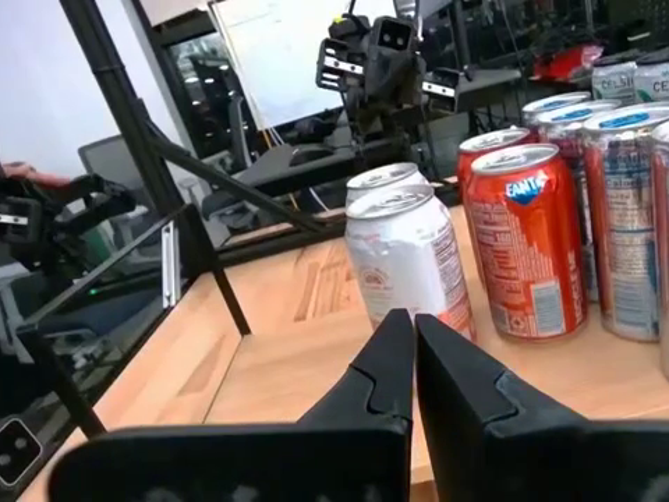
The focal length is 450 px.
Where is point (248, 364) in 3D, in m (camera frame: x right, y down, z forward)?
(-0.072, 0.096, 0.391)

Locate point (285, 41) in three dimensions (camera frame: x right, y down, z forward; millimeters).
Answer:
(-325, -1406, 3050)

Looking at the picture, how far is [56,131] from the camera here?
2916 millimetres

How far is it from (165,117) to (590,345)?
3685mm

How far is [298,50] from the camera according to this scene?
305.7cm

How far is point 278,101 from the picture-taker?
10.513ft

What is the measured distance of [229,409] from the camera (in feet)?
1.123

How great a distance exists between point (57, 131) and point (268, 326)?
2991 millimetres

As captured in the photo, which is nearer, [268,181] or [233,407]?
[233,407]

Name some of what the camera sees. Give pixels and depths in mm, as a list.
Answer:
- silver cans (404, 258): 243 mm

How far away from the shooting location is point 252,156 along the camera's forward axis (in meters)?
3.253

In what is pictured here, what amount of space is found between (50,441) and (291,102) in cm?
301.0

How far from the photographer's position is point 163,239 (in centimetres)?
76.5

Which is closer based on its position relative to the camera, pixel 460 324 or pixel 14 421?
pixel 460 324

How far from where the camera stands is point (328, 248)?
73.4 cm

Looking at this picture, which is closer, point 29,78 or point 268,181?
point 268,181

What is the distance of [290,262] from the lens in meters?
0.728

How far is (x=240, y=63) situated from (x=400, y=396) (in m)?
3.397
